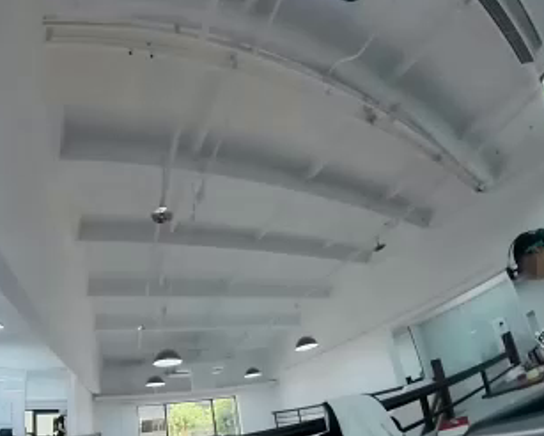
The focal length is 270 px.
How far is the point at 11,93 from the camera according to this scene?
1.22 m

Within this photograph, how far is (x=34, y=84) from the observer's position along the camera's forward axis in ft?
4.99

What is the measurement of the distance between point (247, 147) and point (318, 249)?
8.845 ft

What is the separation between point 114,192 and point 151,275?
78.27 inches

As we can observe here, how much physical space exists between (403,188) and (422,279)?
206.7 centimetres

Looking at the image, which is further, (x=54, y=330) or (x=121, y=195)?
(x=121, y=195)

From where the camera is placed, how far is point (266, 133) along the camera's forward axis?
3.12m

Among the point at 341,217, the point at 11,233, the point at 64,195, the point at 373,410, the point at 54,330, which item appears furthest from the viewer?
the point at 341,217

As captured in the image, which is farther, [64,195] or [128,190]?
[128,190]

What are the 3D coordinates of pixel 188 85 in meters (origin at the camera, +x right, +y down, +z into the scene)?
(-0.719, -1.270, 2.459)

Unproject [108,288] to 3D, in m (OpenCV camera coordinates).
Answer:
(-2.978, 1.155, 4.198)

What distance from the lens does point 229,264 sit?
193.65 inches

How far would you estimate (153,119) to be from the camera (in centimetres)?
257.5

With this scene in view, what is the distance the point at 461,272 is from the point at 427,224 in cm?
110.5

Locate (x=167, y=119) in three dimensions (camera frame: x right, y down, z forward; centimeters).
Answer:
(-99.8, -103.5, 262.7)

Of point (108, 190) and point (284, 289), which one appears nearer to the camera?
point (108, 190)

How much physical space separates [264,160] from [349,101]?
3.781 ft

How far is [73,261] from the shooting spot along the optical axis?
3150mm

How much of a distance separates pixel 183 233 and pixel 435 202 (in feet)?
14.69

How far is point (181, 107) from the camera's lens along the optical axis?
2.58 m

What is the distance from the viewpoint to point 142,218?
141.35 inches

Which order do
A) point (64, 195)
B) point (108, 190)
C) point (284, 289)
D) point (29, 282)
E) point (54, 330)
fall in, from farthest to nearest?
point (284, 289)
point (108, 190)
point (64, 195)
point (54, 330)
point (29, 282)

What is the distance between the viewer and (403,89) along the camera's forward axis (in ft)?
9.38
